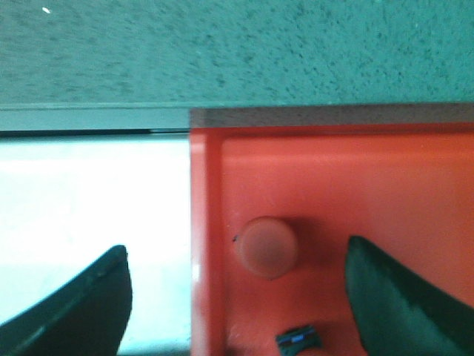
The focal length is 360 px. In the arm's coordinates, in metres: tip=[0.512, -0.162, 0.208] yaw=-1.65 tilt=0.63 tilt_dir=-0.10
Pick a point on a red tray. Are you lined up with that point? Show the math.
Red tray: pixel (205, 223)
Where the gripper would land if it went straight down: (240, 270)
Error right in the picture ≈ -0.025 m
Error up in the picture ≈ 0.033 m
Picture right, in the arm's axes = (cos(yaw), sin(yaw)) = (cos(-1.65), sin(-1.65)) = (-0.079, -0.997)
Picture up, in the arm's axes = (-sin(yaw), cos(yaw)) = (0.997, -0.079)
Move = error right × picture right + error up × picture up = -0.025 × (-0.079, -0.997) + 0.033 × (0.997, -0.079) = (0.035, 0.022) m
Target = tip + move = (0.512, -0.162) + (0.035, 0.022) = (0.547, -0.140) m
Distance to move = √(0.035² + 0.022²) = 0.041 m
Lined up (within 0.02 m)? 0.041 ≥ 0.02, so no
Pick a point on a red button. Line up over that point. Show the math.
Red button: pixel (268, 247)
Where the gripper would land if it went straight down: (240, 270)
Error right in the picture ≈ 0.016 m
Error up in the picture ≈ 0.013 m
Picture right, in the arm's axes = (cos(yaw), sin(yaw)) = (cos(-1.65), sin(-1.65)) = (-0.079, -0.997)
Picture up, in the arm's axes = (-sin(yaw), cos(yaw)) = (0.997, -0.079)
Move = error right × picture right + error up × picture up = 0.016 × (-0.079, -0.997) + 0.013 × (0.997, -0.079) = (0.012, -0.017) m
Target = tip + move = (0.512, -0.162) + (0.012, -0.017) = (0.524, -0.179) m
Distance to move = √(0.012² + (-0.017)²) = 0.021 m
Lined up before moving (within 0.02 m)? 0.021 ≥ 0.02, so no
